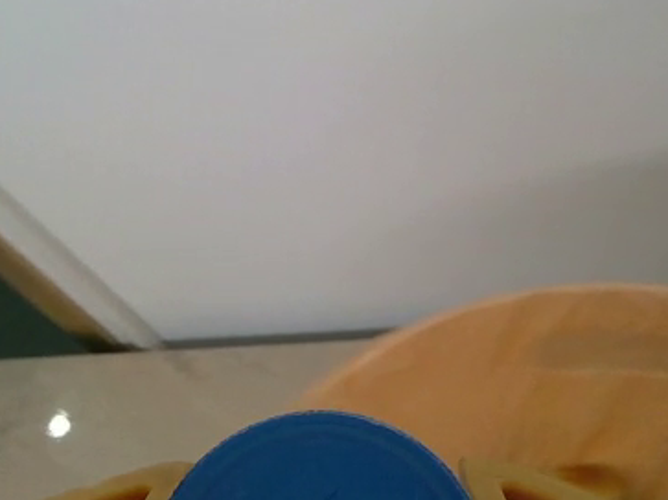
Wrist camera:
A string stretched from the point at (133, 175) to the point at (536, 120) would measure 33.0 centimeters.
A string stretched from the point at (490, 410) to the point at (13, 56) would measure 42.1 centimeters.
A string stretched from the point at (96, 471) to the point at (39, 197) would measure 27.6 centimeters.
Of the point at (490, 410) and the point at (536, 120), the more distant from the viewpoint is the point at (536, 120).
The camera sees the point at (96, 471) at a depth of 71.7 centimeters.
